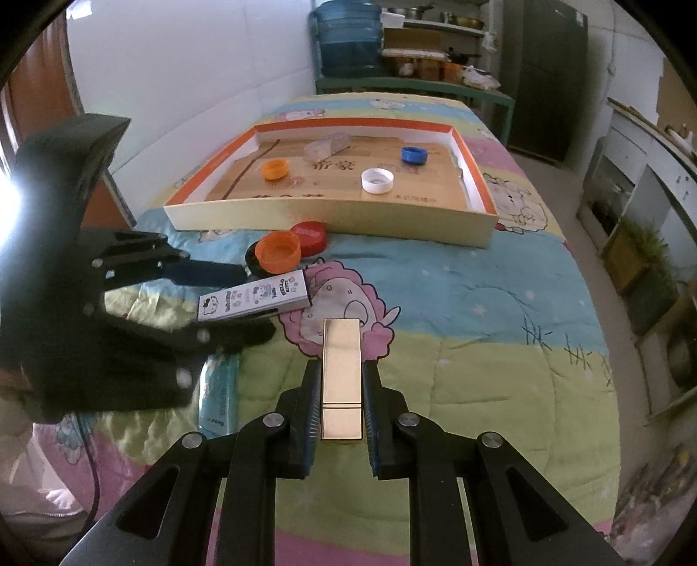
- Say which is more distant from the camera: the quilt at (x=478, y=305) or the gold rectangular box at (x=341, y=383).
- The quilt.
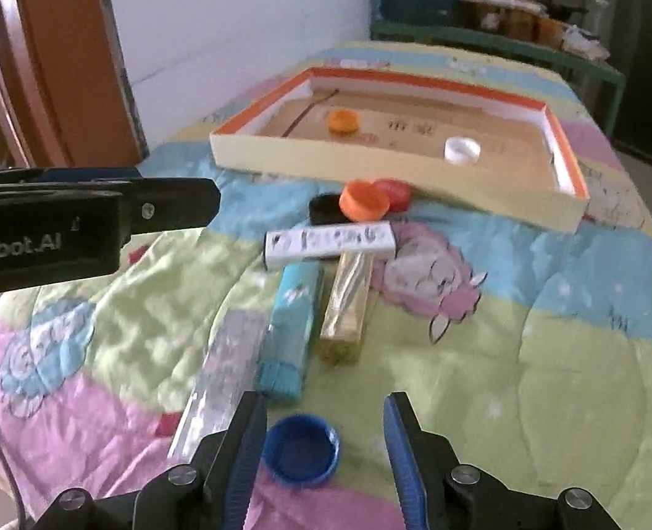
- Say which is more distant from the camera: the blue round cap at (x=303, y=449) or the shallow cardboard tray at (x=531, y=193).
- The shallow cardboard tray.
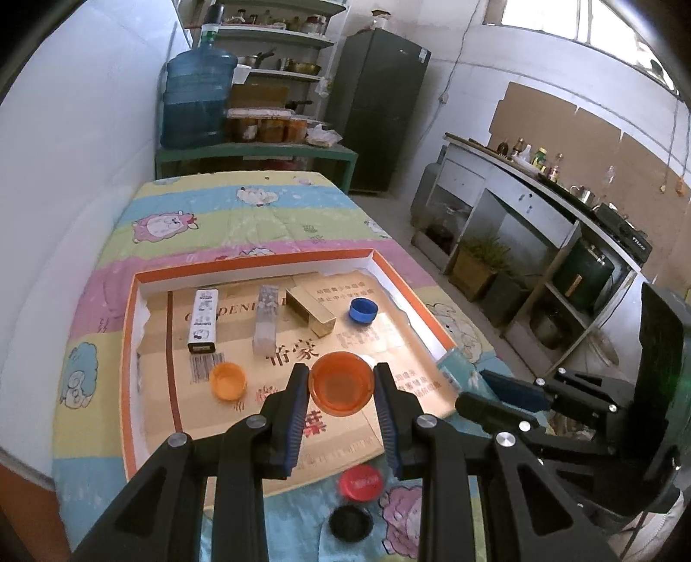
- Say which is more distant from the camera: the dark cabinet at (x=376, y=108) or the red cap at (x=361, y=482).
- The dark cabinet.
